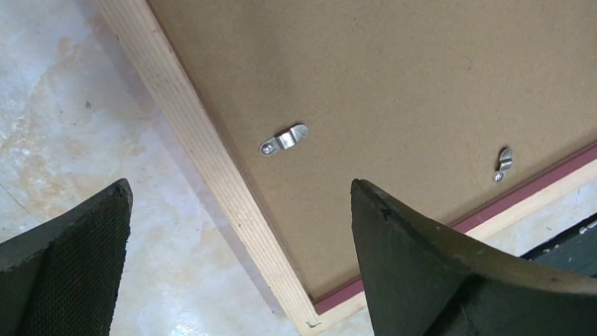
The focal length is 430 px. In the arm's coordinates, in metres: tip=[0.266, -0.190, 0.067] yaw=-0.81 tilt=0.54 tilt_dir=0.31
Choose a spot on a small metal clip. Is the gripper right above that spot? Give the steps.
Small metal clip: pixel (283, 141)
Spot straight below the gripper: (217, 143)
Error right in the image ≈ 0.033 m
Error up in the image ≈ -0.005 m
Image right, in the arm's axes = (cos(yaw), sin(yaw)) = (cos(-0.81), sin(-0.81)) = (0.689, -0.724)
Image up, in the arm's axes = (-sin(yaw), cos(yaw)) = (0.724, 0.689)
Move = error right * image right + error up * image up = 0.033 * (0.689, -0.724) + (-0.005) * (0.724, 0.689) = (0.019, -0.027) m
New position = tip + move = (0.266, -0.190) + (0.019, -0.027) = (0.285, -0.217) m
Length of the move = sqrt(0.019^2 + (-0.027)^2) = 0.033 m
Lined up (within 0.02 m)? 0.033 >= 0.02, so no
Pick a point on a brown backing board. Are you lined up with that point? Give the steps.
Brown backing board: pixel (425, 26)
Spot straight below the gripper: (217, 143)
Error right in the image ≈ 0.103 m
Error up in the image ≈ 0.046 m
Image right, in the arm's axes = (cos(yaw), sin(yaw)) = (cos(-0.81), sin(-0.81)) = (0.689, -0.724)
Image up, in the arm's axes = (-sin(yaw), cos(yaw)) = (0.724, 0.689)
Move = error right * image right + error up * image up = 0.103 * (0.689, -0.724) + 0.046 * (0.724, 0.689) = (0.104, -0.043) m
New position = tip + move = (0.266, -0.190) + (0.104, -0.043) = (0.370, -0.233) m
Length of the move = sqrt(0.104^2 + (-0.043)^2) = 0.113 m
Lined up (within 0.02 m)? 0.113 >= 0.02, so no
